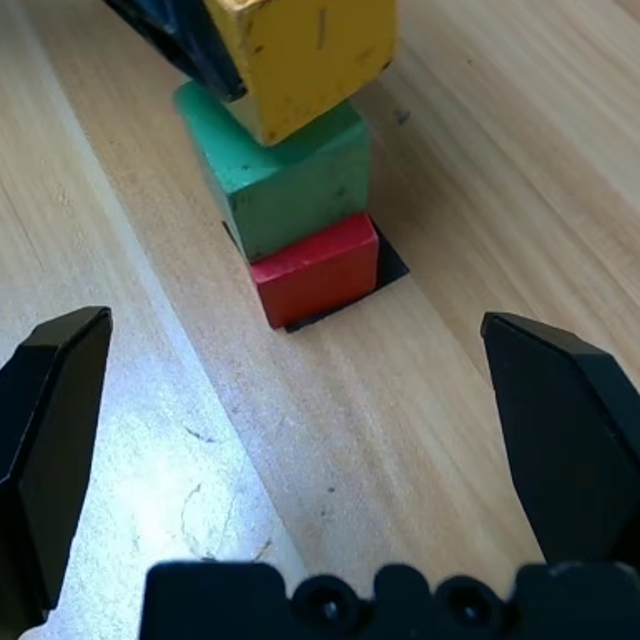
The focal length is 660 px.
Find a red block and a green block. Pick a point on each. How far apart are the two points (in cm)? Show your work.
Red block: at (323, 271), depth ≈ 21.0 cm
Green block: at (281, 192), depth ≈ 18.1 cm
Difference in the image plane ≈ 2.6 cm
Depth difference = 21.0 − 18.1 = 2.9 cm
Straight-line distance = √(difference in the image plane² + depth difference²) = √(2.6² + 2.9²) = 3.9 cm
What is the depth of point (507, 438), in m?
0.118
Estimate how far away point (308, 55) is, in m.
0.144
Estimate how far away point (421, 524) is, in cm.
20.3
